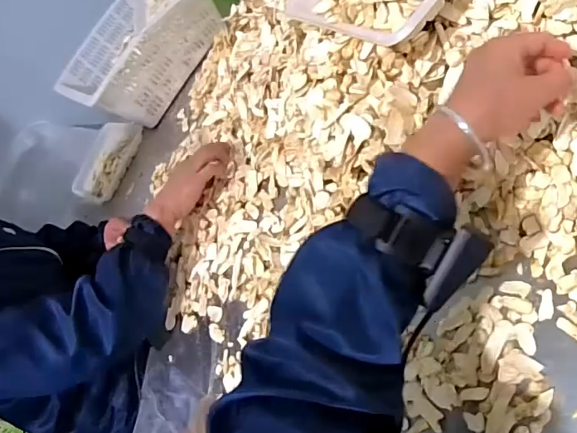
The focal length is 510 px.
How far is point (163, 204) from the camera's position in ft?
2.729

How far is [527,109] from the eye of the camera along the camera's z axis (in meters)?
0.341

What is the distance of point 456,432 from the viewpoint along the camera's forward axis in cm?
45.9

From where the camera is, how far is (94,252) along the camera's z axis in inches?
41.56

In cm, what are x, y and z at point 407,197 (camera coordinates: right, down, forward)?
(8.3, -1.3, 34.7)

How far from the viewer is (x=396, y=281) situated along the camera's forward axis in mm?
349

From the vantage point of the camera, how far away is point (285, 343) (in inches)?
13.05

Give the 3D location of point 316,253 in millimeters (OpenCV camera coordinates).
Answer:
(19, 25, 356)

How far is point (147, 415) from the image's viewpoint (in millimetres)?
863

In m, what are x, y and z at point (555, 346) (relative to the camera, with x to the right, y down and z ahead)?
(0.252, 0.129, 0.431)

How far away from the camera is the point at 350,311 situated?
1.117 ft

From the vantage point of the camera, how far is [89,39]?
1.576 meters
